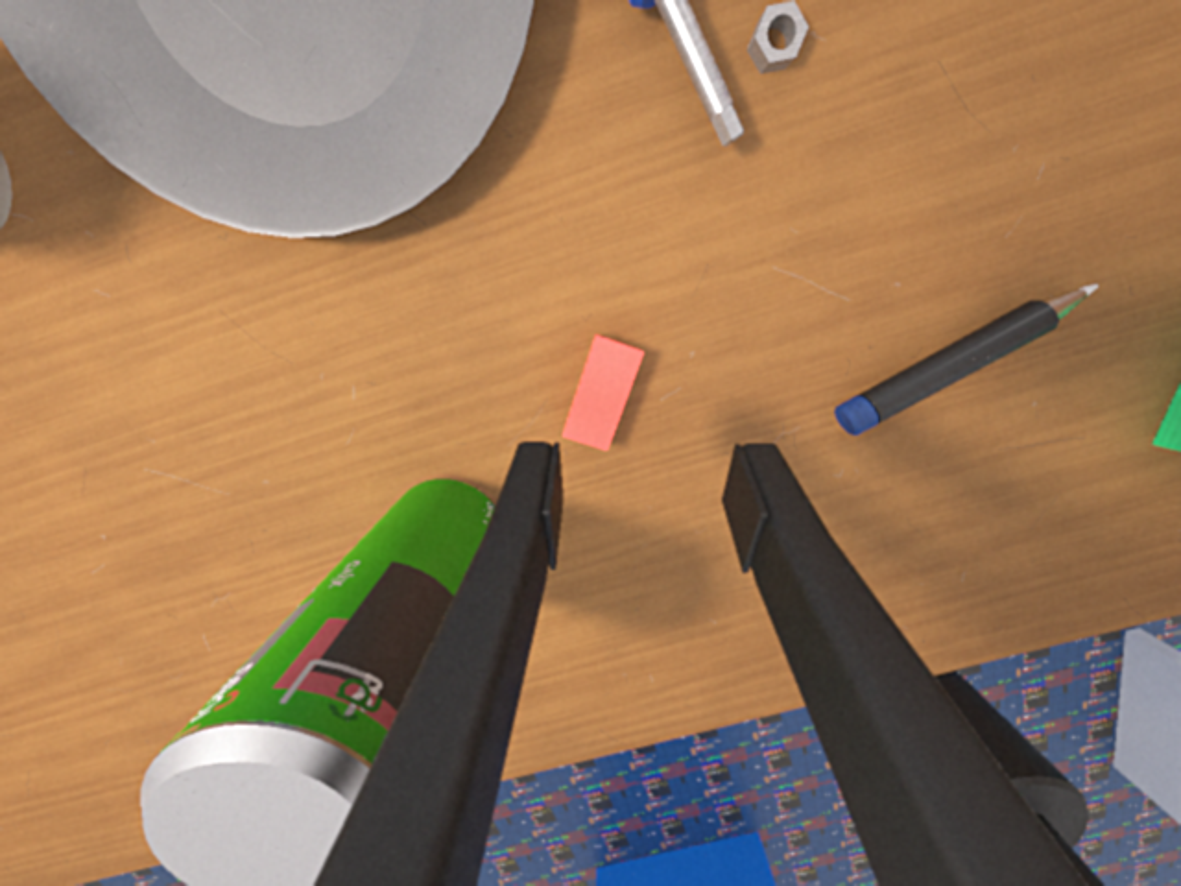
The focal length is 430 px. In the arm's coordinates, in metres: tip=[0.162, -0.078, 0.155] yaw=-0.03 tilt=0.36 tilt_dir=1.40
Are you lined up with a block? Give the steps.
Block: at (602, 392)
Spot straight below the gripper: (618, 403)
Gap right in the image ≈ -0.007 m
Gap up in the image ≈ 0.005 m
Image right, in the arm's axes = (cos(yaw), sin(yaw)) = (cos(-0.03), sin(-0.03)) = (1.000, -0.030)
Image up, in the arm's axes = (-sin(yaw), cos(yaw)) = (0.030, 1.000)
Move = gap right × image right + gap up × image up = -0.007 × (1.000, -0.030) + 0.005 × (0.030, 1.000) = (-0.007, 0.005) m
Target = tip + move = (0.162, -0.078) + (-0.007, 0.005) = (0.155, -0.073) m
Length of the move = √((-0.007)² + 0.005²) = 0.009 m
Lined up (within 0.02 m)? 0.009 < 0.02, so yes
